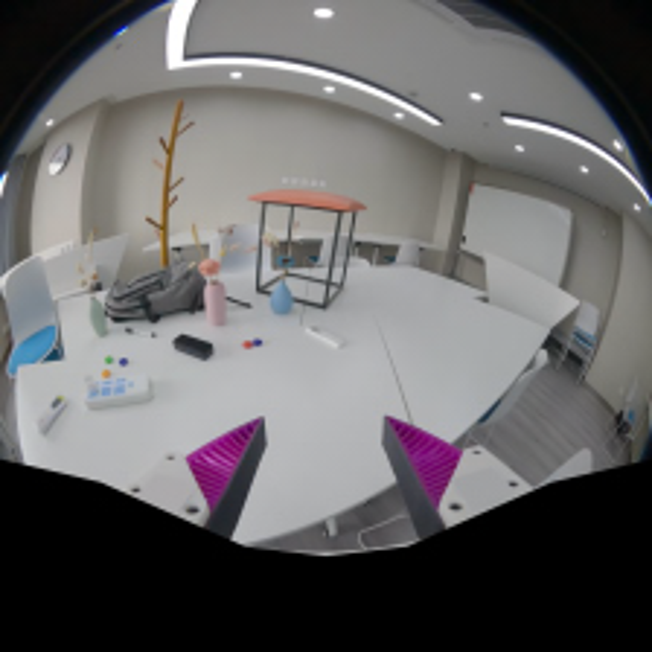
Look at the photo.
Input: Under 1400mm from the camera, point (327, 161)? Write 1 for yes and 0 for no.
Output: 0
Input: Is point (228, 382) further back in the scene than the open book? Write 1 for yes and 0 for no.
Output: This photo doesn't show any open book.
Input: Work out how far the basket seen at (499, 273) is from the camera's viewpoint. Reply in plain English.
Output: I can't tell, because I don't see any basket.
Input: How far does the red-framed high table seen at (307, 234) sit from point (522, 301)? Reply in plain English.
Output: Around 2979mm, point to point.
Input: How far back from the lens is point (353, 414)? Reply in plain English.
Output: About 581mm from the camera.
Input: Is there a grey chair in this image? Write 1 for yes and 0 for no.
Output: 1
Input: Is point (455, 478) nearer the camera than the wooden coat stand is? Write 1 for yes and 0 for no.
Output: 1
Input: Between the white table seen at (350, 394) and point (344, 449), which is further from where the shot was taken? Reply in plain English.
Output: The white table seen at (350, 394) lies farther out.
